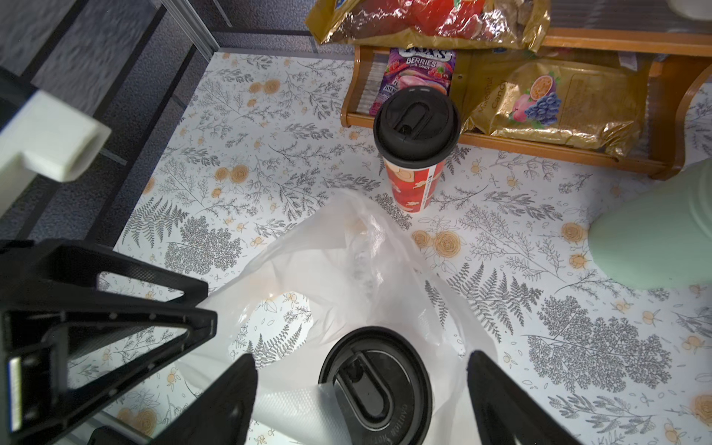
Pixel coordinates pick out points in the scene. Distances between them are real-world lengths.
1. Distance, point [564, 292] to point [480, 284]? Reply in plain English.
The segment joining point [564, 292] and point [480, 284] has a length of 4.2 inches.
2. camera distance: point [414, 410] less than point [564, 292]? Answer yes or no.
yes
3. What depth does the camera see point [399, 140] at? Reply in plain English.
The depth of point [399, 140] is 9.4 inches.
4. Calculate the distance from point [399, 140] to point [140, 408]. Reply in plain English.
The distance separating point [399, 140] and point [140, 408] is roughly 21.0 inches.
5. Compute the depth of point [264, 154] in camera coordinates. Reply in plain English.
Measured from the camera, point [264, 154] is 19.5 inches away.
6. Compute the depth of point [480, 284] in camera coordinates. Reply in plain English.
The scene depth at point [480, 284] is 14.2 inches.
